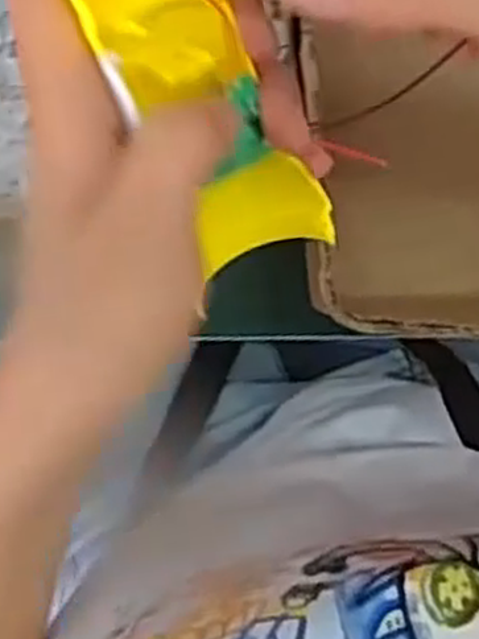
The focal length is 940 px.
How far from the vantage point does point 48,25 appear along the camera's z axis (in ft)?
0.79

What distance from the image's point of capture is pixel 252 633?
274 millimetres

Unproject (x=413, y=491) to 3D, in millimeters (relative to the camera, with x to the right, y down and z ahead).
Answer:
(68, 66, 409)

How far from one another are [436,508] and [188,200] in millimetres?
206

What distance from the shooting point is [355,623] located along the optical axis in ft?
0.90

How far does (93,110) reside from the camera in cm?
24.0

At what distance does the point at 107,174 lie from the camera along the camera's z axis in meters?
0.23

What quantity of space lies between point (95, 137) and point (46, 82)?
0.02 meters

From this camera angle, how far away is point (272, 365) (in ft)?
2.09

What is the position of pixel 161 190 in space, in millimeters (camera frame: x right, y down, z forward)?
(-19, -32, 228)

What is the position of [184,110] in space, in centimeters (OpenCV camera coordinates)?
(-1.4, -5.4, 23.5)

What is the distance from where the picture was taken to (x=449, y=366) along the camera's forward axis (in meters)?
0.53

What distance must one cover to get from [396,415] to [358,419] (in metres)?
0.02

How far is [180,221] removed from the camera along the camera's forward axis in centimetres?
23.3

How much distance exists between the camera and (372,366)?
1.888 ft
